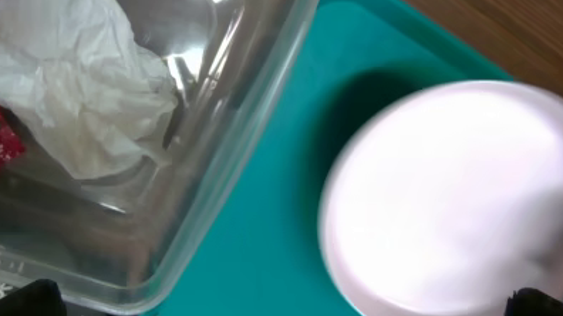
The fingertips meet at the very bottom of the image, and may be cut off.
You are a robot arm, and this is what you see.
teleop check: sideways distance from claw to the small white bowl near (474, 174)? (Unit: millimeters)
My estimate is 125 mm to the right.
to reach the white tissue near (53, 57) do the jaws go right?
no
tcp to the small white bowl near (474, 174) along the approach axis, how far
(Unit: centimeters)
About 19.7 cm.
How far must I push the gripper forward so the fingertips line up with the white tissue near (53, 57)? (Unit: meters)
Something like 0.165 m.
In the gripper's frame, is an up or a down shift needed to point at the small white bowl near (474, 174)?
It's down.
